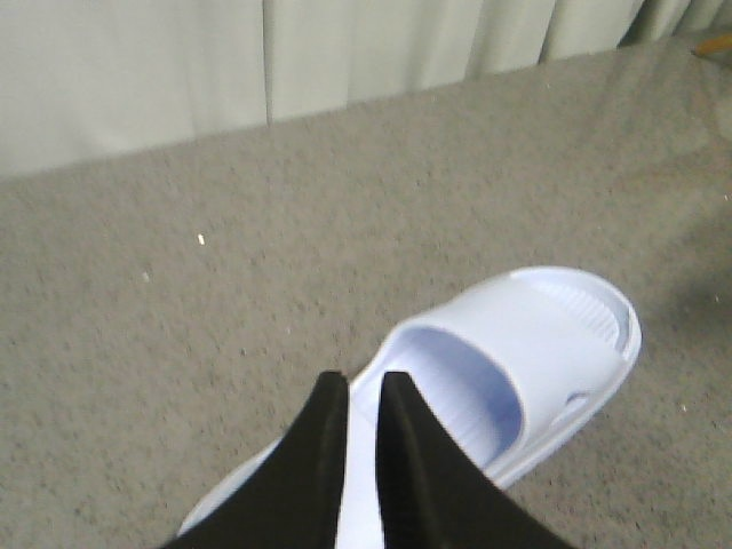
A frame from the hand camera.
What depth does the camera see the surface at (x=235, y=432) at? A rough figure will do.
Its depth is about 33 centimeters.
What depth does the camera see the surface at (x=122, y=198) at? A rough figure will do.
Its depth is about 45 centimeters.
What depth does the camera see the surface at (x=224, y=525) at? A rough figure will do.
Its depth is about 6 centimeters.
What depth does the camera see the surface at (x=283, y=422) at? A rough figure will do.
Its depth is about 34 centimeters.
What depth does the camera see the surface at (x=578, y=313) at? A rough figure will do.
Its depth is about 34 centimeters.
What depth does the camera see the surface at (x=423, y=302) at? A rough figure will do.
Its depth is about 43 centimeters.
